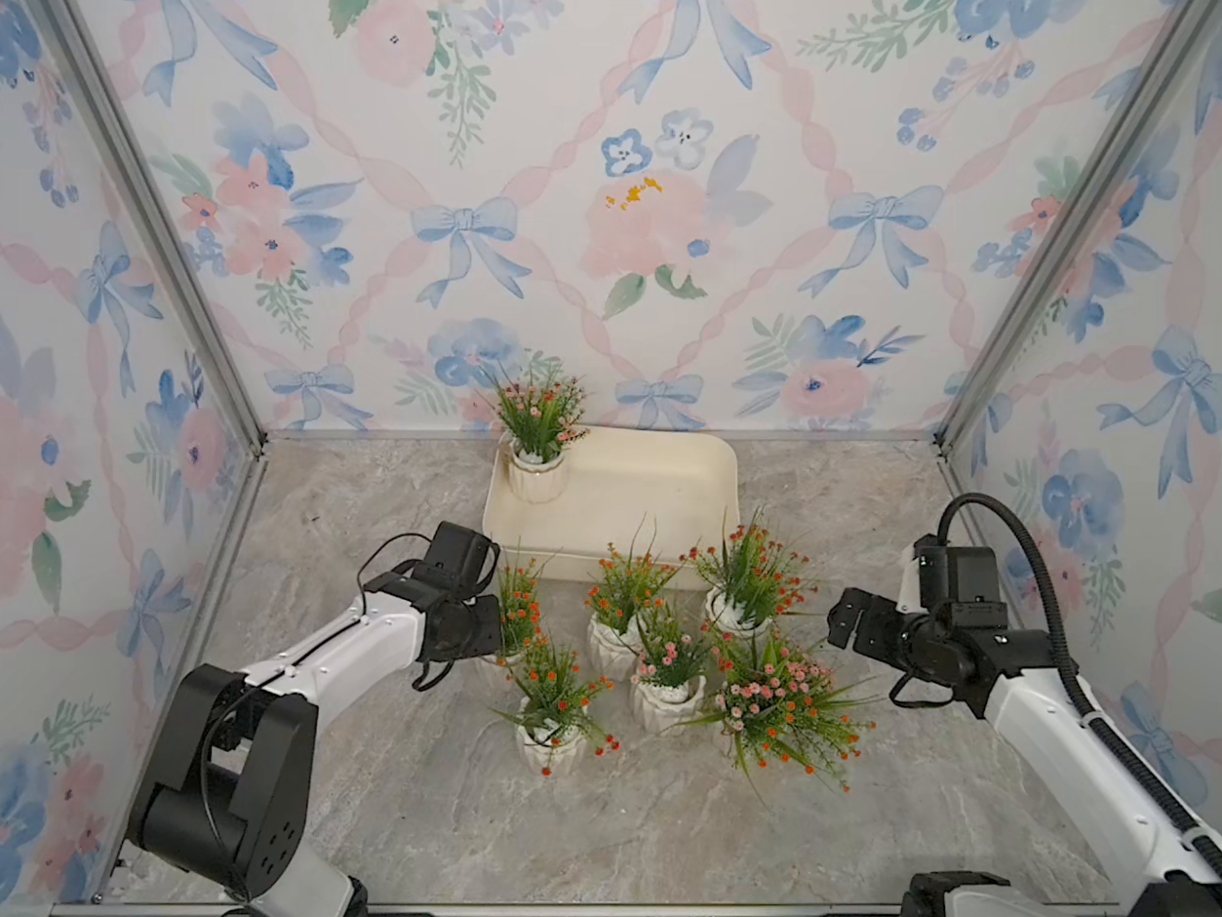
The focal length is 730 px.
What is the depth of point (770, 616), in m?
0.92
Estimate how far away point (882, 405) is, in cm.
122.8
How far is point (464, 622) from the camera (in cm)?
77.6
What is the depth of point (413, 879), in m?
0.81
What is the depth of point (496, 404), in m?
1.08
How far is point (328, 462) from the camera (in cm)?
120.5
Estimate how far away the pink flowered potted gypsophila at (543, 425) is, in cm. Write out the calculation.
Opposite edges: (504, 431), (582, 419)
Real span ≈ 11.9 cm
Span in the image = √((582 - 504)² + (431 - 419)²) = 79 px
Distance from the camera = focal length × real span / span in the image = 730 × 11.9 / 79 = 110.0 cm
